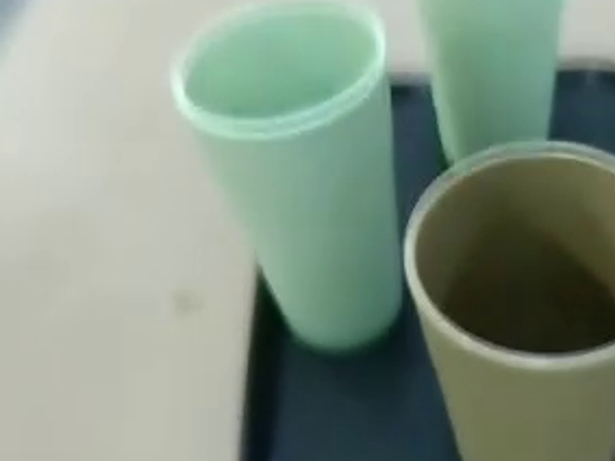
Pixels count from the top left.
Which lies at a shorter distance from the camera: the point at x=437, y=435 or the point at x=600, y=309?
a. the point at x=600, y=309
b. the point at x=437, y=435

a. the point at x=600, y=309

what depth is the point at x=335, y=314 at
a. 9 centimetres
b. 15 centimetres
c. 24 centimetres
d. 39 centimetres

d. 39 centimetres

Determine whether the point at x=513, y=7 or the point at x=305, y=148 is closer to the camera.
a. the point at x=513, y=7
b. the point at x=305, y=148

b. the point at x=305, y=148

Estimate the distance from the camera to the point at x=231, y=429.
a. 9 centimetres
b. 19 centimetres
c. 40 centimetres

c. 40 centimetres

